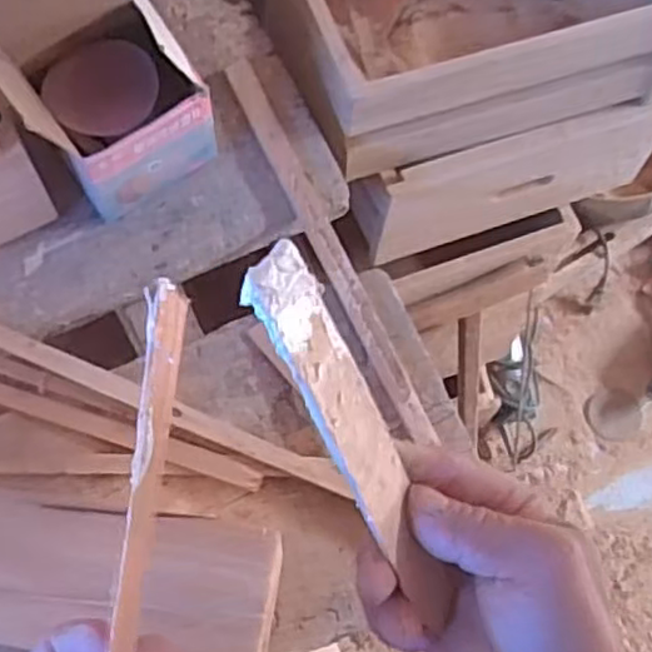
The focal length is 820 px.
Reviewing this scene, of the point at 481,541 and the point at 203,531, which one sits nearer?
the point at 481,541

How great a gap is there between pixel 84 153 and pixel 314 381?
20.37 inches

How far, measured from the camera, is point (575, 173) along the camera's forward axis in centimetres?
103.6

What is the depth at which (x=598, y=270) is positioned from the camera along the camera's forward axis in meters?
1.561

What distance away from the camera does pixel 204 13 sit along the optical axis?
903 millimetres

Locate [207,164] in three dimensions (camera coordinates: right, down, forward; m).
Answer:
(-0.118, -0.150, 0.843)

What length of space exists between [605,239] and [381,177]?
2.425 ft

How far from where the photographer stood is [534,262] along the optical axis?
1082mm

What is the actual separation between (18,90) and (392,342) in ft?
1.232

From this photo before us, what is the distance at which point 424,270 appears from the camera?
107.6 centimetres

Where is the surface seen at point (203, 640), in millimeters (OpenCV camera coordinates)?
(-89, 226, 554)

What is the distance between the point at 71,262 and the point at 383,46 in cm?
40.5

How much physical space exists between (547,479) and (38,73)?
1050 mm

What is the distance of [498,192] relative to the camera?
1.001 m

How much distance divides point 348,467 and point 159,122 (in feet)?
1.732

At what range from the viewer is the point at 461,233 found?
40.17 inches

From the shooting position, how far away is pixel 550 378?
1530 mm

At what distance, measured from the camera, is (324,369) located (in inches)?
11.19

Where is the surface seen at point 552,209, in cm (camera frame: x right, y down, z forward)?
(27.5, -13.1, 106.7)
